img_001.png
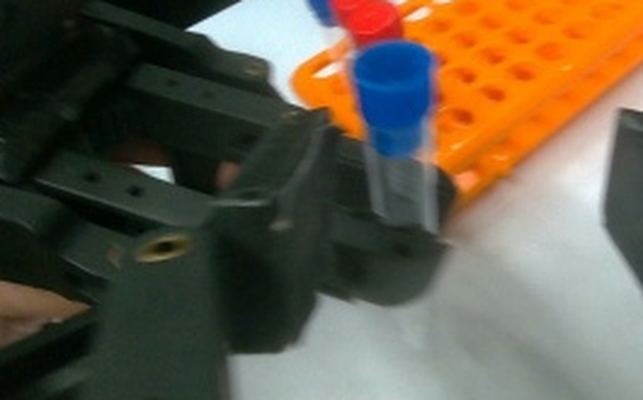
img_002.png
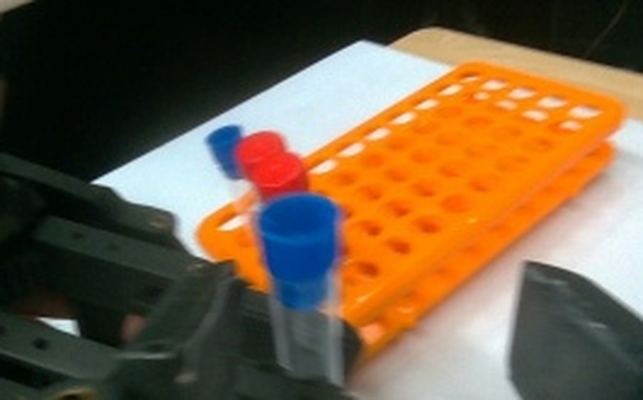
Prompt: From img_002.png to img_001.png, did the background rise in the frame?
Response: Yes

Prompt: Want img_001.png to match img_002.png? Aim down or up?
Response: Up

